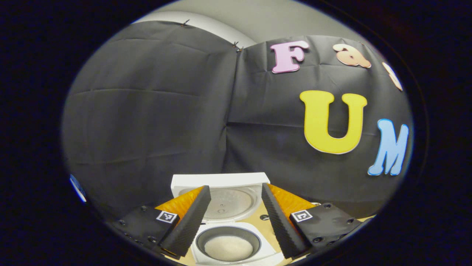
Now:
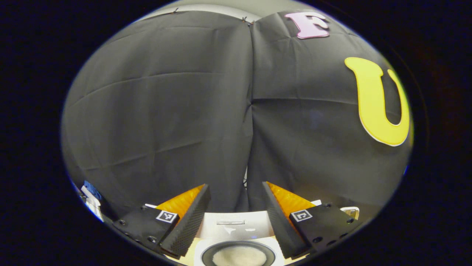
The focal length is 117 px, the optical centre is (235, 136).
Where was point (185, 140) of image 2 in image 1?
[173, 149]
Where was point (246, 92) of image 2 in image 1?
[223, 115]
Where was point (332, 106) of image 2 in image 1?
[286, 128]
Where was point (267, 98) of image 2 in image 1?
[239, 121]
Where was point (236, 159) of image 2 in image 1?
[212, 168]
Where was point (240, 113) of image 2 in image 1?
[217, 132]
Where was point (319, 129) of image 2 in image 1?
[276, 145]
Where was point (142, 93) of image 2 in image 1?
[143, 104]
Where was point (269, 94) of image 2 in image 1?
[240, 118]
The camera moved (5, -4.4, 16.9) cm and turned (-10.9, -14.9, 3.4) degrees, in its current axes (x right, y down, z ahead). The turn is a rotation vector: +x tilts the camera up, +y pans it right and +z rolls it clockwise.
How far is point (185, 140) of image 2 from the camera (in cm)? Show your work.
Match in image 1: (173, 149)
Lens distortion: too large to triangulate
Depth by eye ≈ 54.1 cm
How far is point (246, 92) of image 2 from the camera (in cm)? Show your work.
Match in image 1: (223, 115)
Lens distortion: too large to triangulate
Depth by eye ≈ 59.4 cm
